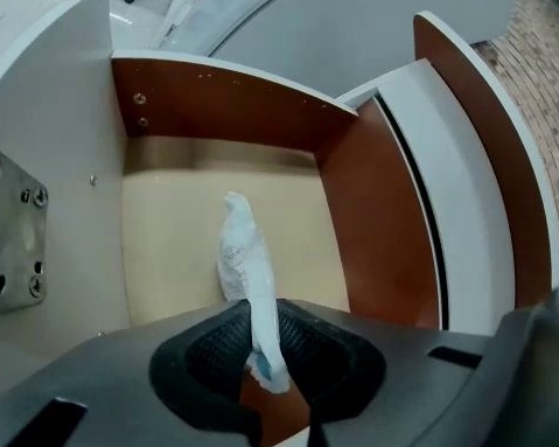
The distance between the lens and the spot at pixel 413,201 is 16.9 cm.
The spot at pixel 311,244 sits 25.5 cm from the camera.
Comparing how far the spot at pixel 124,191 and the spot at pixel 290,111 are from the camera, the nearer is the spot at pixel 124,191.
The depth of the spot at pixel 202,69 is 11.5 cm.
From where the picture was taken, the spot at pixel 265,216 is about 23.8 cm away.
The scene depth at the spot at pixel 145,203 is 16.7 cm.
From the spot at pixel 124,191 to the spot at pixel 290,111 it is 21.9 cm.
